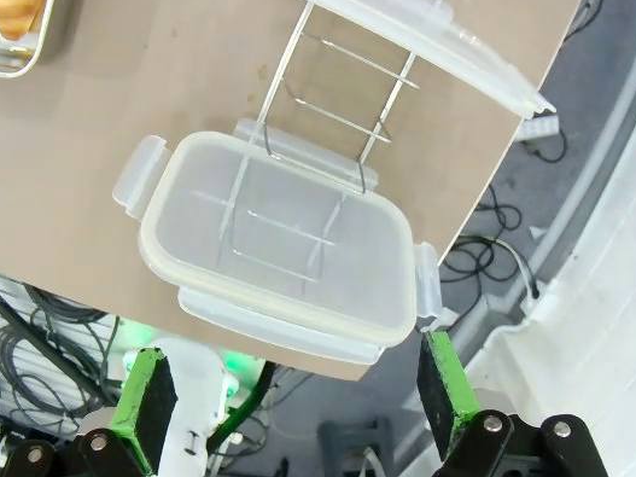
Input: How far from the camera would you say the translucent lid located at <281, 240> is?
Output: 276 mm
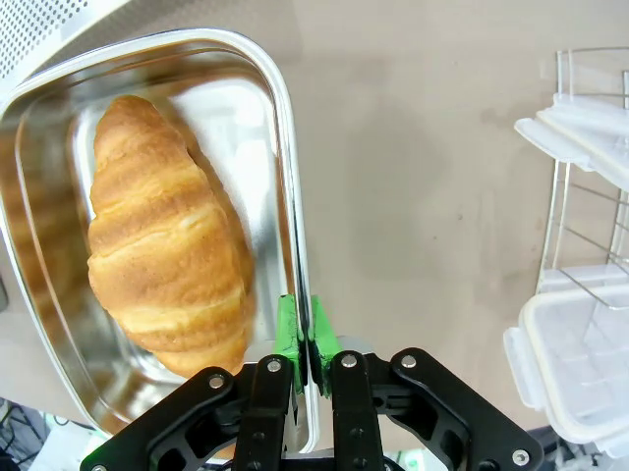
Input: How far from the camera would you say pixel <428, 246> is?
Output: 288 mm
